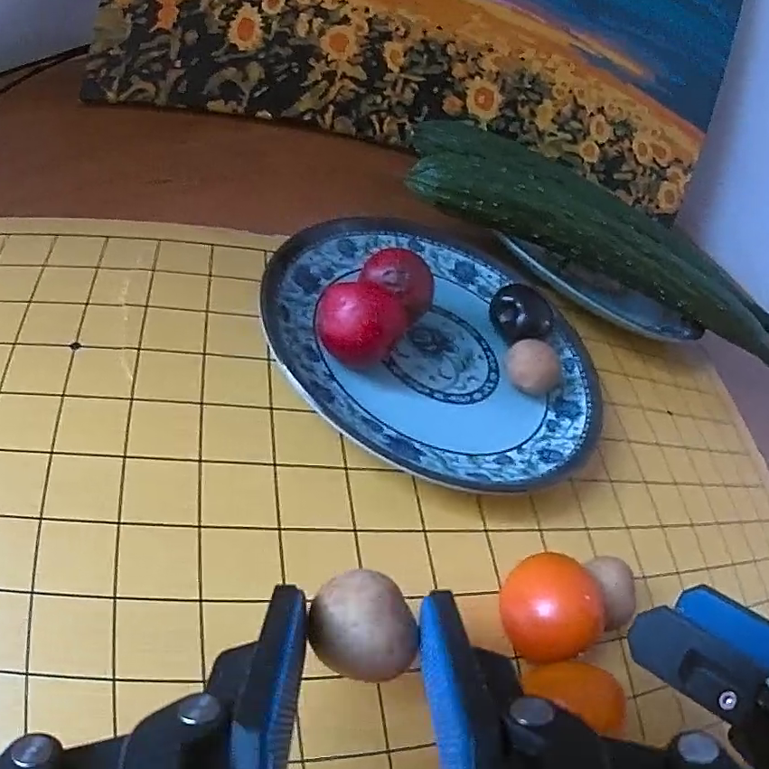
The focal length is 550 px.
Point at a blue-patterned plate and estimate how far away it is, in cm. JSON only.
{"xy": [437, 409], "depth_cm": 20.3}
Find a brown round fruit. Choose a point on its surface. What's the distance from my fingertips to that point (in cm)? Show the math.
Where the fingertips would meet: at (356, 604), depth ≈ 13.1 cm
Brown round fruit: at (362, 625), depth ≈ 11.3 cm
Ahead = object depth − fingertip depth = 11.3 − 13.1 = -1.8 cm
Right of the fingertips ≈ 0.1 cm
Down from the fingertips ≈ 0.0 cm
Distance = √(ahead² + right² + down²) = √((-1.8)² + 0.1² + 0.0²) = 1.8 cm
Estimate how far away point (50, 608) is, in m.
0.126
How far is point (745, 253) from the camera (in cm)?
45.6
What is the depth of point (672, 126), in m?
0.353
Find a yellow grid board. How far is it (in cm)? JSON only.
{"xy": [66, 482], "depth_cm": 14.7}
